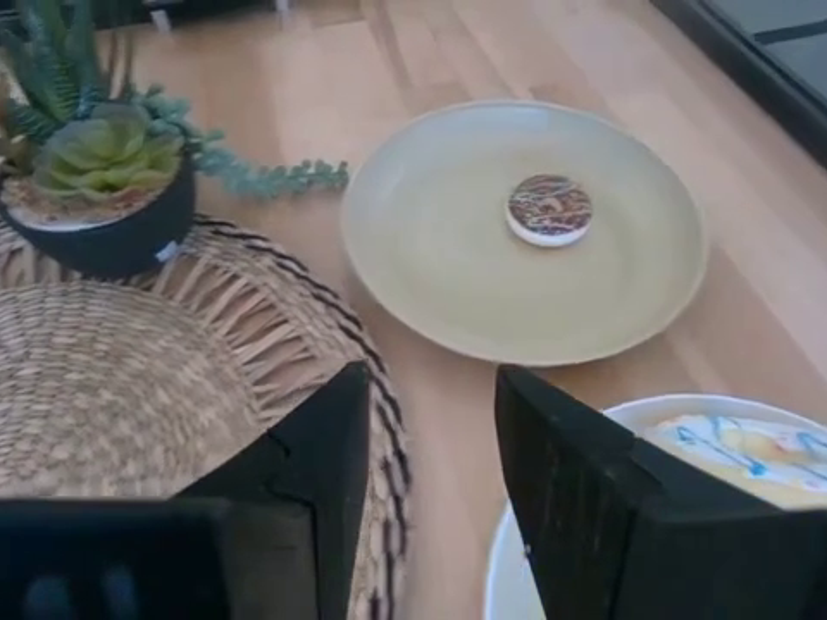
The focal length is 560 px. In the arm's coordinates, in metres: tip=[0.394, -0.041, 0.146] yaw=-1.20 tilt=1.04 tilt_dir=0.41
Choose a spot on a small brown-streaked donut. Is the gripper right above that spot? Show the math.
Small brown-streaked donut: at (550, 209)
Spot straight below the gripper: (426, 586)
Offset right in the picture ~ 0.080 m
Offset up in the picture ~ 0.191 m
Picture right, in the arm's axes = (cos(yaw), sin(yaw)) = (cos(-1.20), sin(-1.20)) = (0.362, -0.932)
Picture up, in the arm's axes = (-sin(yaw), cos(yaw)) = (0.932, 0.362)
Move = offset right * picture right + offset up * picture up = 0.080 * (0.362, -0.932) + 0.191 * (0.932, 0.362) = (0.207, -0.005) m
Goal = tip + move = (0.394, -0.041) + (0.207, -0.005) = (0.601, -0.046) m
Distance to move = sqrt(0.207**2 + (-0.005)**2) = 0.207 m
Lined up (within 0.02 m)? 0.207 >= 0.02, so no
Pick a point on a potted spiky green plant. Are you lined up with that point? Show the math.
Potted spiky green plant: at (90, 173)
Spot straight below the gripper: (426, 586)
Offset right in the picture ~ -0.151 m
Offset up in the picture ~ 0.156 m
Picture right, in the arm's axes = (cos(yaw), sin(yaw)) = (cos(-1.20), sin(-1.20)) = (0.362, -0.932)
Picture up, in the arm's axes = (-sin(yaw), cos(yaw)) = (0.932, 0.362)
Move = offset right * picture right + offset up * picture up = -0.151 * (0.362, -0.932) + 0.156 * (0.932, 0.362) = (0.091, 0.197) m
Goal = tip + move = (0.394, -0.041) + (0.091, 0.197) = (0.485, 0.156) m
Distance to move = sqrt(0.091**2 + 0.197**2) = 0.217 m
Lined up (within 0.02 m)? 0.217 >= 0.02, so no
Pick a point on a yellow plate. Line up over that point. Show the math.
Yellow plate: at (417, 259)
Spot straight below the gripper: (426, 586)
Offset right in the picture ~ 0.003 m
Offset up in the picture ~ 0.167 m
Picture right, in the arm's axes = (cos(yaw), sin(yaw)) = (cos(-1.20), sin(-1.20)) = (0.362, -0.932)
Picture up, in the arm's axes = (-sin(yaw), cos(yaw)) = (0.932, 0.362)
Move = offset right * picture right + offset up * picture up = 0.003 * (0.362, -0.932) + 0.167 * (0.932, 0.362) = (0.157, 0.058) m
Goal = tip + move = (0.394, -0.041) + (0.157, 0.058) = (0.551, 0.017) m
Distance to move = sqrt(0.157**2 + 0.058**2) = 0.167 m
Lined up already (within 0.02 m)? 0.167 >= 0.02, so no
